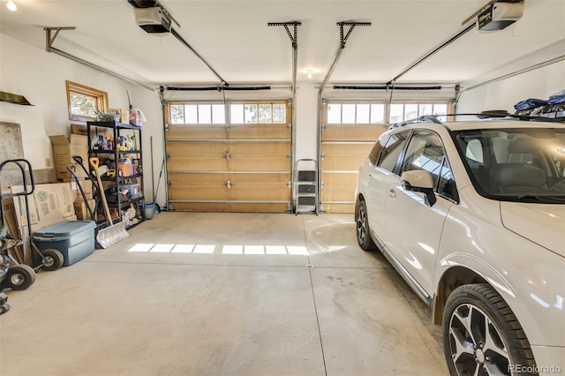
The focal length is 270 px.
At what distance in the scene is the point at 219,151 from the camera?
610cm

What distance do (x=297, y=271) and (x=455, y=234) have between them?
6.28ft

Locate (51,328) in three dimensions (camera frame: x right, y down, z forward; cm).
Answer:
(-178, 109, 211)

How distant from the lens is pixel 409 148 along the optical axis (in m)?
2.54

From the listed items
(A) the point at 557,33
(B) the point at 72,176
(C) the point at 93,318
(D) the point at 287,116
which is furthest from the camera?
(D) the point at 287,116

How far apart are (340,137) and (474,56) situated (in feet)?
8.61

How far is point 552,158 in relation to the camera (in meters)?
1.78

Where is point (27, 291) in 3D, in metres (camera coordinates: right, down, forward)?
(-2.49, 1.01, 2.67)

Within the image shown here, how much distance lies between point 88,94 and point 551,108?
6.78 metres

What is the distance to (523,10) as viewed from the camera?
2629mm

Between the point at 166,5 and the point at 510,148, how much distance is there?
317 centimetres

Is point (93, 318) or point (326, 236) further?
point (326, 236)

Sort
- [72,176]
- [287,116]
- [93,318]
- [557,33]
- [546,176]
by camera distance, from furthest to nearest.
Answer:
1. [287,116]
2. [72,176]
3. [557,33]
4. [93,318]
5. [546,176]

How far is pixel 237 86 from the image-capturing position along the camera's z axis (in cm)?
585

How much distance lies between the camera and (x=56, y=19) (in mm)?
2941

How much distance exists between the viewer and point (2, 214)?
2.69m

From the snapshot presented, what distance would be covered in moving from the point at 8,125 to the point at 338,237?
4583 mm

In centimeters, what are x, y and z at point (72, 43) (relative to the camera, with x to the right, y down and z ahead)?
(-278, -191, 362)

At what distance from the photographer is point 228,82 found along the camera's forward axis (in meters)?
5.73

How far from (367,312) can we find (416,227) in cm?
88

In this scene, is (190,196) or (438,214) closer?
(438,214)

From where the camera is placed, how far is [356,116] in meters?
5.97

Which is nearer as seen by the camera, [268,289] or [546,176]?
[546,176]
